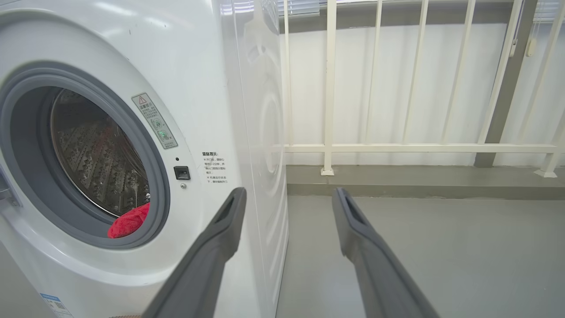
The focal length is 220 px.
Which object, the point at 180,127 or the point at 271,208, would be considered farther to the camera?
the point at 271,208

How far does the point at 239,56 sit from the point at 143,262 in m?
0.431

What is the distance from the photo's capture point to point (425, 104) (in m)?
1.141

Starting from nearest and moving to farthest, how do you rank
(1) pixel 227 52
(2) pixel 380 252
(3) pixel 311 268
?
(2) pixel 380 252
(1) pixel 227 52
(3) pixel 311 268

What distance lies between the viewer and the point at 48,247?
17.72 inches

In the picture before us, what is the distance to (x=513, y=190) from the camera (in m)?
1.040

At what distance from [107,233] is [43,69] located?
0.993 ft

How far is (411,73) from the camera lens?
3.635 ft

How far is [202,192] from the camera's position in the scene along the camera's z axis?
0.323m

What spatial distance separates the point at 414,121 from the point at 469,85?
1.053 feet

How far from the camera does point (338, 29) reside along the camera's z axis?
3.586 feet

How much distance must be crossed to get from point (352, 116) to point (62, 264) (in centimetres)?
130.2

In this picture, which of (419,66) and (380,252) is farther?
(419,66)

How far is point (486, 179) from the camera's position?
43.89 inches

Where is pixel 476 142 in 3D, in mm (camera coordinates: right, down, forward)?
(1101, -192, 1189)

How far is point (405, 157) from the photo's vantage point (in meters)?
1.328

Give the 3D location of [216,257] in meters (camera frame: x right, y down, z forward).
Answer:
(-0.022, 0.027, 0.072)

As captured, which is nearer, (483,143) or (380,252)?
(380,252)

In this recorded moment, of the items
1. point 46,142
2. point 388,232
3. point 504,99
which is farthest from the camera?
point 504,99

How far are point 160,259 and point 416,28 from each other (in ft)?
4.615

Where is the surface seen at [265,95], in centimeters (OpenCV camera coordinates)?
(-3.6, -16.4, 43.9)

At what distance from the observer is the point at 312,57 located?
45.09 inches

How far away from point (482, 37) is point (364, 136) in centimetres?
72.0
